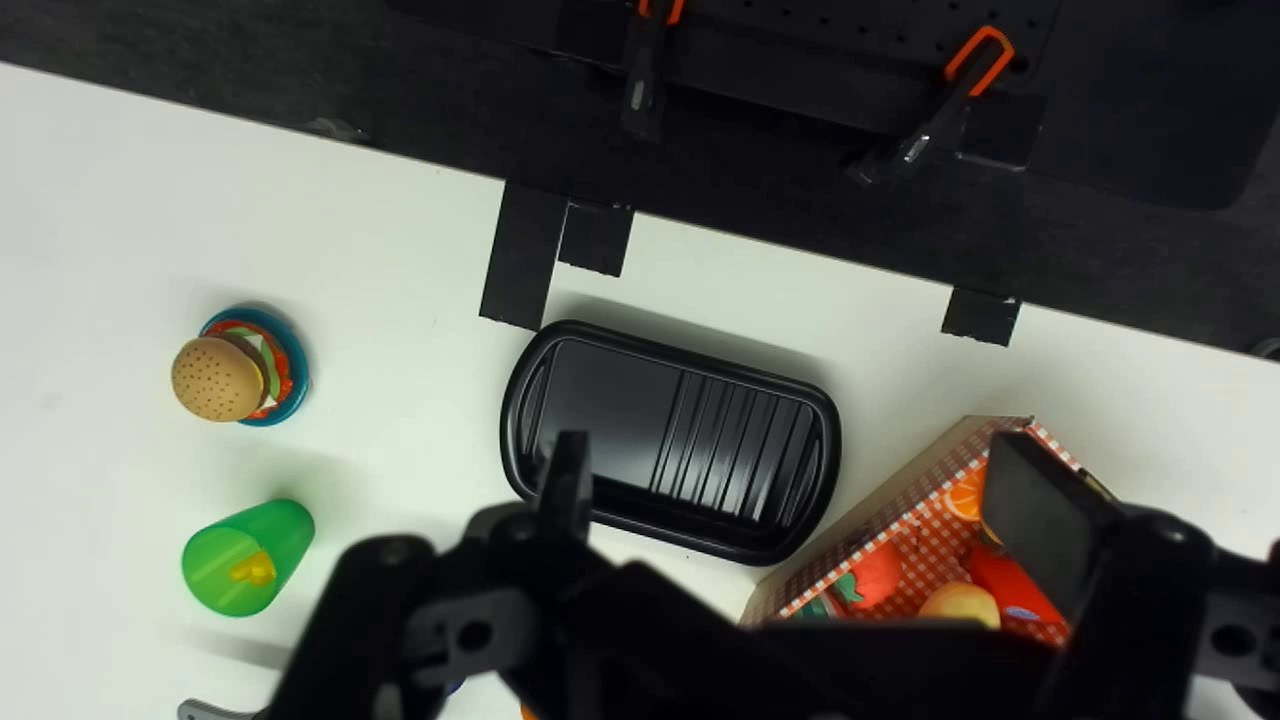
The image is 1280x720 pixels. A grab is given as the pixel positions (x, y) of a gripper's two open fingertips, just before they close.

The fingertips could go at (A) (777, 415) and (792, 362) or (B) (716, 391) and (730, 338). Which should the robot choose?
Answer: B

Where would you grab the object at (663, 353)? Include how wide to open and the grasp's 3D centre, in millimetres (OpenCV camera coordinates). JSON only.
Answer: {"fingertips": [[692, 389], [715, 328]], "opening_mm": 51, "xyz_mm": [48, -2, 563]}

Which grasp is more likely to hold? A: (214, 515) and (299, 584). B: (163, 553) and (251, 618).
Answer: A

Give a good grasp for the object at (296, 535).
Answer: [[221, 509], [293, 590]]

